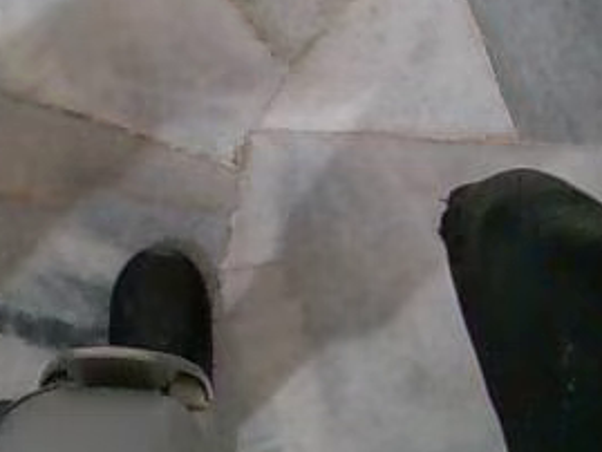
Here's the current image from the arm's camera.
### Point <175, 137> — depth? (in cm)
around 60.6 cm

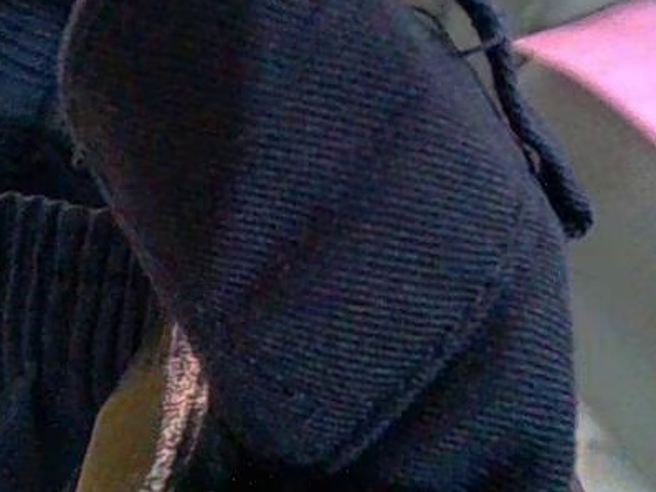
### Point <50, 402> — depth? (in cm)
around 10.4 cm

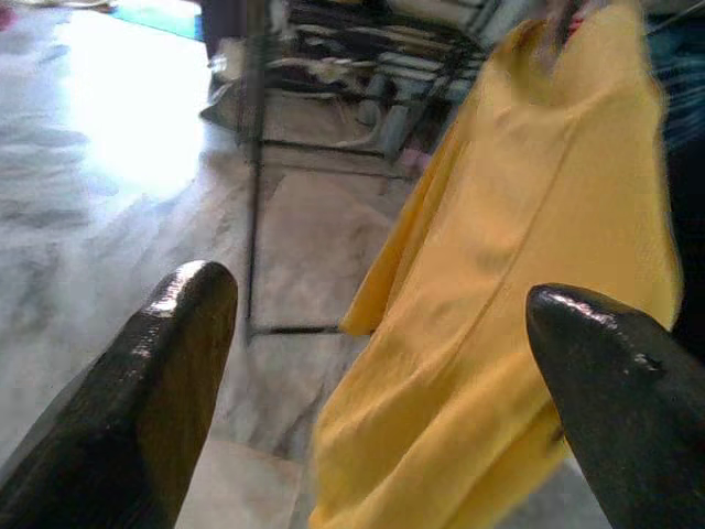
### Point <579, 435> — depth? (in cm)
around 7.9 cm

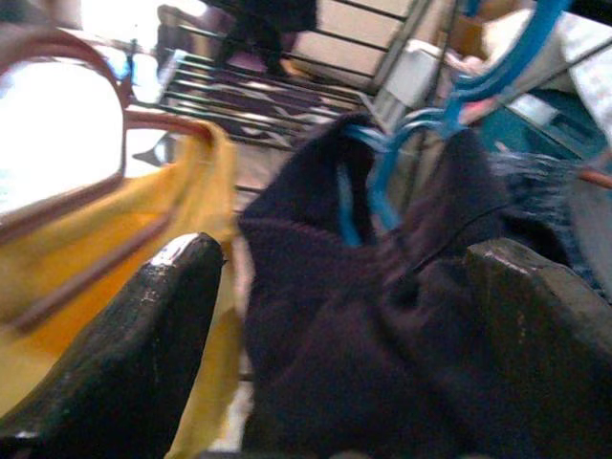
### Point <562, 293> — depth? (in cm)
around 7.0 cm

